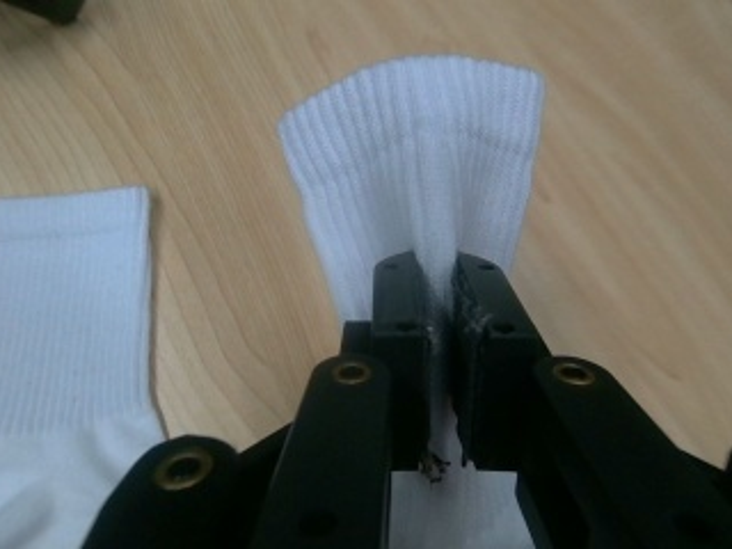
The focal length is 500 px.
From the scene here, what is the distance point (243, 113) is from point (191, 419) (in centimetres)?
14.5

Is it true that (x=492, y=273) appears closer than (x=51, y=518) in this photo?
Yes

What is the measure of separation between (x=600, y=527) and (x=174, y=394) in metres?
0.181

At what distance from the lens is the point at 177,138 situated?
0.238 meters

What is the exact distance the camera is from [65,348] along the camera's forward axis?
7.84 inches

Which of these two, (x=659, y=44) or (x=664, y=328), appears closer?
(x=664, y=328)

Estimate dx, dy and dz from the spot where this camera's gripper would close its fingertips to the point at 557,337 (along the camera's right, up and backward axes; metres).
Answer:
(0.072, -0.022, -0.106)

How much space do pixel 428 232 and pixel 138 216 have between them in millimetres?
154

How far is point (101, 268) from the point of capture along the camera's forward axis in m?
0.210

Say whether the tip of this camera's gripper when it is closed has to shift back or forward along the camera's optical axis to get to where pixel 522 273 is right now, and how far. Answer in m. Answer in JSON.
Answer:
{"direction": "forward", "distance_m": 0.115}

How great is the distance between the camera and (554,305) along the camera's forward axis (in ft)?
0.731

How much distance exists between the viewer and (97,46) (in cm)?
25.2

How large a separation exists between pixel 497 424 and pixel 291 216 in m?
0.168

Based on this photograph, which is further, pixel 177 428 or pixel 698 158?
pixel 698 158

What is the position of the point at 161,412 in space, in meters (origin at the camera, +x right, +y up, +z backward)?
(-0.080, -0.054, -0.196)

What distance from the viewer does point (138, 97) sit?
24.4 cm

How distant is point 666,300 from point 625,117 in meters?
0.103

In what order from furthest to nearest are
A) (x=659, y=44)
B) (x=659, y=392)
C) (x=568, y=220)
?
(x=659, y=44) → (x=568, y=220) → (x=659, y=392)

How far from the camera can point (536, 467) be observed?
7.1 cm

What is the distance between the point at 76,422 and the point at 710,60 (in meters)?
0.369

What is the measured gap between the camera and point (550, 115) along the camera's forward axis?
25.8 cm

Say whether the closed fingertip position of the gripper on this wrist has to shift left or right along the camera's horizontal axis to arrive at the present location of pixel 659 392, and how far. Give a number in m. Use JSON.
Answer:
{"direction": "right", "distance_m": 0.116}

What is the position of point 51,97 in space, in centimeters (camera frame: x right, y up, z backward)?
(-14.9, 8.4, -24.0)

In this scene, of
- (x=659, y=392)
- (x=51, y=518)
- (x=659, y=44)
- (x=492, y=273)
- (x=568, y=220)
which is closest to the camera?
(x=492, y=273)

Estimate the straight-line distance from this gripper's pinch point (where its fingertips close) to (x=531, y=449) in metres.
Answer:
0.045

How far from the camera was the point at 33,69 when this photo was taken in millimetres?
245

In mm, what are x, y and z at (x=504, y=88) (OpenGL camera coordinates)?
(39, 53, -138)
